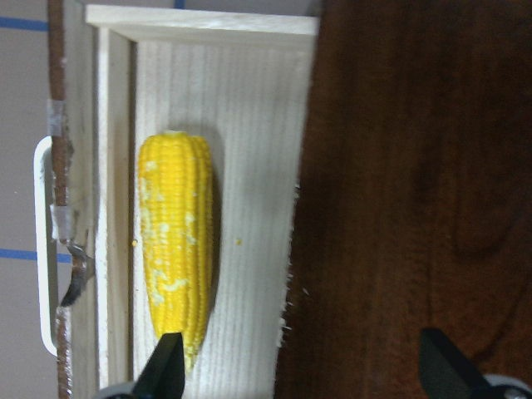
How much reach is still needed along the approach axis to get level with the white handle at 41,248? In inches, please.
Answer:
Close to 4.6 inches.
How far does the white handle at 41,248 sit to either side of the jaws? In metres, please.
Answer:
For the white handle at 41,248: 0.176 metres left.
